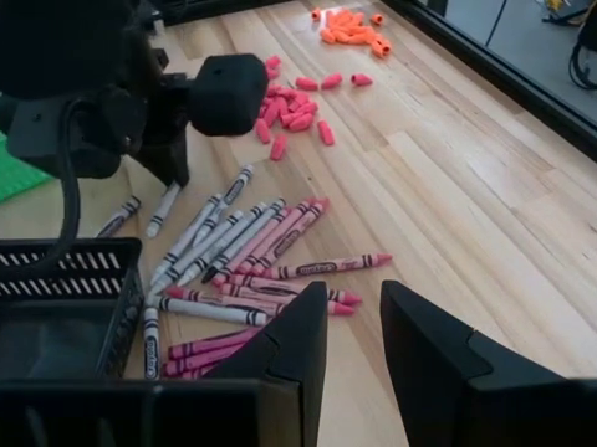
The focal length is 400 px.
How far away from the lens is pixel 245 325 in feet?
0.871

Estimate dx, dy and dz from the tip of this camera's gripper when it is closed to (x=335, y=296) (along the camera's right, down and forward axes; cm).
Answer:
(0.8, 3.0, 16.5)

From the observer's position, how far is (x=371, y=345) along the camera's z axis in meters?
0.254

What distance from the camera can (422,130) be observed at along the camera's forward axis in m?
0.389

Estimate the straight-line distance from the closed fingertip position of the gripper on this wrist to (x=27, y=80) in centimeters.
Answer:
15.7

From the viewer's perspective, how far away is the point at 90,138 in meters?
0.222

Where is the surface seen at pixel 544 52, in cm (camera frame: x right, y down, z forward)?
(128.6, -89.5, 202.9)

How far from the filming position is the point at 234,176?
35.7 cm

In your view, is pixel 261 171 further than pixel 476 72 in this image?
No

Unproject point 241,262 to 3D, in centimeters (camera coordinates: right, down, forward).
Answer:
(-4.1, 2.8, 29.5)

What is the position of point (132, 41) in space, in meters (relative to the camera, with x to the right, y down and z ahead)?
(-0.098, -0.108, 0.244)

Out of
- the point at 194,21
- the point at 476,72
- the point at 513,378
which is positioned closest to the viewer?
the point at 513,378

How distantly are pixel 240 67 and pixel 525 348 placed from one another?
0.837 feet

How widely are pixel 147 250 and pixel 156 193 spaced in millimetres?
61

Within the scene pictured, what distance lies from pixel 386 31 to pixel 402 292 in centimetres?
51.0

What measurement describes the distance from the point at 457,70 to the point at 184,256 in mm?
369

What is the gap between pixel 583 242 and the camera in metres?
0.295

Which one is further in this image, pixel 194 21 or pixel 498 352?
pixel 194 21

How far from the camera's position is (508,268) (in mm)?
284

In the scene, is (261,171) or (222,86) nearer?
(222,86)

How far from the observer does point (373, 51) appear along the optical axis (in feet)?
1.593

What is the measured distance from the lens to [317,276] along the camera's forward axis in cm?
28.9

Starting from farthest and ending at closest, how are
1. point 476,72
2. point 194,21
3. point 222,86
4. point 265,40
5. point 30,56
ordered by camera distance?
1. point 194,21
2. point 265,40
3. point 476,72
4. point 222,86
5. point 30,56

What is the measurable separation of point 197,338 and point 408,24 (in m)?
0.484

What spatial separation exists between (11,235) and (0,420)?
350 millimetres

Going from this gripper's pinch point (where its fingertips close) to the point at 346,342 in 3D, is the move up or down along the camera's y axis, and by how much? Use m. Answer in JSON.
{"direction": "down", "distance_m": 0.056}

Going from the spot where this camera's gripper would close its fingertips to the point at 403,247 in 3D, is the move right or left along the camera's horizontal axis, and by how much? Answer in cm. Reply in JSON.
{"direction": "right", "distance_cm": 6.3}
